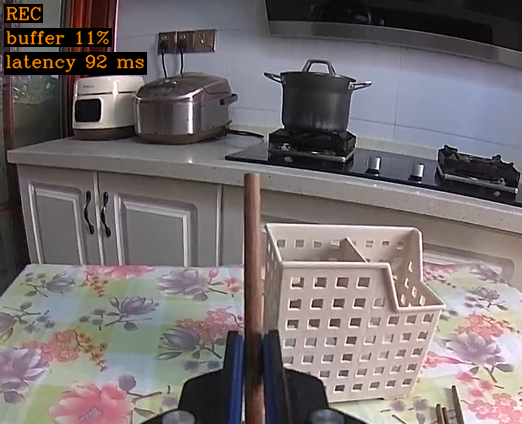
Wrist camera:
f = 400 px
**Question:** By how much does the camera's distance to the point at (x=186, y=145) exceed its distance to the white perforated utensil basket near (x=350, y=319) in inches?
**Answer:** Roughly 34.4 inches

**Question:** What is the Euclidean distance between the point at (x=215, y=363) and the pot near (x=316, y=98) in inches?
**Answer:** Roughly 31.2 inches

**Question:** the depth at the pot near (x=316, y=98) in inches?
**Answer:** Roughly 39.8 inches

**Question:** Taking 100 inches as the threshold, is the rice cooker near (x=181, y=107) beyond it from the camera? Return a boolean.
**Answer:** False

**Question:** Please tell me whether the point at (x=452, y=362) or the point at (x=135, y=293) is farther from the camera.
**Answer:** The point at (x=135, y=293)

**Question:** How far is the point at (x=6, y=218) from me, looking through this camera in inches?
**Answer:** Roughly 53.1 inches

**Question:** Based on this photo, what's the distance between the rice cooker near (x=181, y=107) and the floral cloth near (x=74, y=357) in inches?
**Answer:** Roughly 35.7 inches

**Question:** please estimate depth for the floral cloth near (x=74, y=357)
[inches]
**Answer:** Roughly 14.5 inches

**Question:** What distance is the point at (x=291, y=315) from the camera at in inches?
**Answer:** Roughly 11.6 inches

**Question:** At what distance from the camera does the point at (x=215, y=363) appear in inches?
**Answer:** Roughly 15.4 inches

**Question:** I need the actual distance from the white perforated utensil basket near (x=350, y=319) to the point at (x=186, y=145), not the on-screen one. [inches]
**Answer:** Roughly 38.0 inches

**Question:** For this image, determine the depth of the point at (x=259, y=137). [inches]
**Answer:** Roughly 53.2 inches

